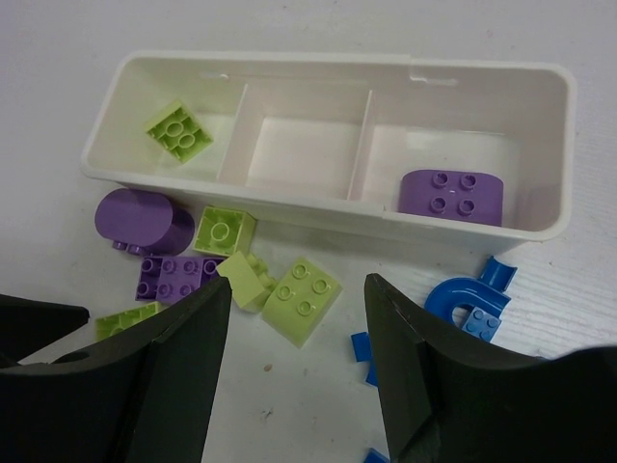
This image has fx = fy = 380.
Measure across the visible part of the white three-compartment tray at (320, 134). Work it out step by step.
True size ≈ 28.4 cm
Opposite edges: (92, 132), (571, 161)
Size in the image = √((571 - 92)² + (161 - 132)²) = 480 px
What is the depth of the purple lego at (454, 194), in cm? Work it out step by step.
True size ≈ 6.1 cm
Opposite edges: (401, 187), (502, 201)
Size in the image = √((502 - 401)² + (201 - 187)²) = 102 px
Depth = focal length × true size / size in the image = 380 × 6.1 / 102 = 22.7 cm
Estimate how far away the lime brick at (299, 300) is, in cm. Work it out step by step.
True size ≈ 3.3 cm
Opposite edges: (279, 285), (322, 317)
Size in the image = √((322 - 279)² + (317 - 285)²) = 54 px
Depth = focal length × true size / size in the image = 380 × 3.3 / 54 = 23.2 cm
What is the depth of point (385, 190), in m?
0.260
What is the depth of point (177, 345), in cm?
9.1
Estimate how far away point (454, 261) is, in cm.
24.0
